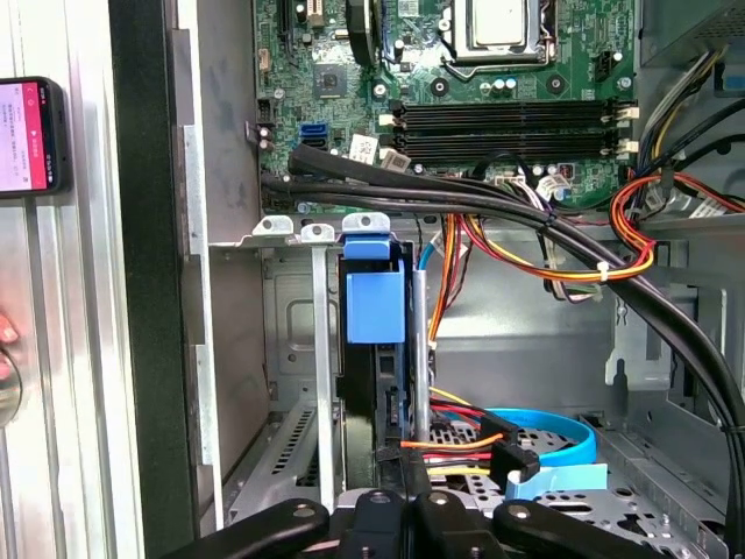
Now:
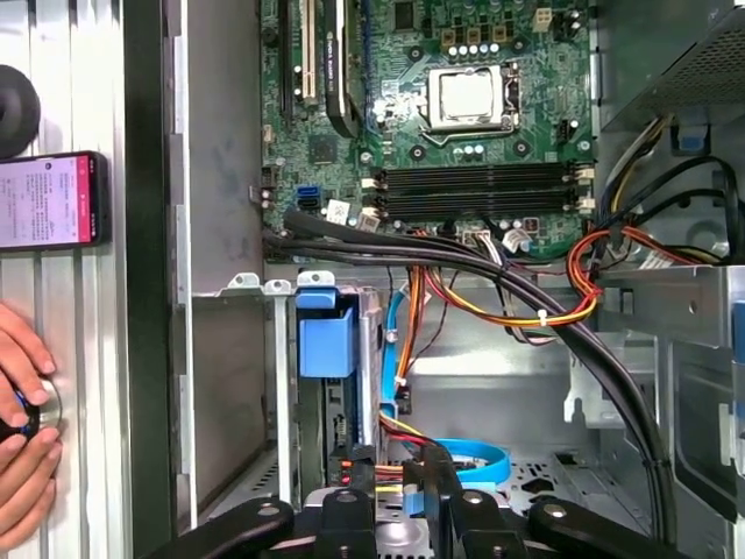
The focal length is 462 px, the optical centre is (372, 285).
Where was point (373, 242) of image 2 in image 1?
[404, 186]
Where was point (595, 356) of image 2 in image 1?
[662, 314]
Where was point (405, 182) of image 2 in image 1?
[426, 120]
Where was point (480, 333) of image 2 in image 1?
[503, 291]
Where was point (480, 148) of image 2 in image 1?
[511, 82]
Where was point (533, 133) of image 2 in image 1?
[569, 67]
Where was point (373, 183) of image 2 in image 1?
[391, 120]
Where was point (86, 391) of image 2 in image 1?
[51, 362]
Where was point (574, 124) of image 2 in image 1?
[618, 56]
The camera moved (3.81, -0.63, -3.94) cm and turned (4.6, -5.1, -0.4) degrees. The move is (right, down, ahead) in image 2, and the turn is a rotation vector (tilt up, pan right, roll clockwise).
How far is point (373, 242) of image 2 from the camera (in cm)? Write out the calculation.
Match in image 1: (404, 186)
Lens distortion: small
Without the rotation = (404, 186) rotated by (-4.6, 5.1, 0.4) degrees = (446, 224)
Shift in x = 446 - 373 = 73 px
Pixels from centre = 446 - 372 = 74 px
Depth = (focal length * move right - pixels from centre * move ahead) / shift = (462 * 3.81 - 74 * (-3.94)) / 73 = (1760.22 - (-291.56)) / 73 = 2051.78 / 73 = 28.1 cm
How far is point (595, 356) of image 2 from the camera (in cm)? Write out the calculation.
Match in image 1: (662, 314)
Lens distortion: small
Without the rotation = (662, 314) rotated by (-4.6, 5.1, 0.4) degrees = (726, 357)
Shift in x = 726 - 595 = 131 px
Pixels from centre = 726 - 372 = 354 px
Depth = (focal length * move right - pixels from centre * move ahead) / shift = (462 * 3.81 - 354 * (-3.94)) / 131 = (1760.22 - (-1394.76)) / 131 = 3154.98 / 131 = 24.1 cm
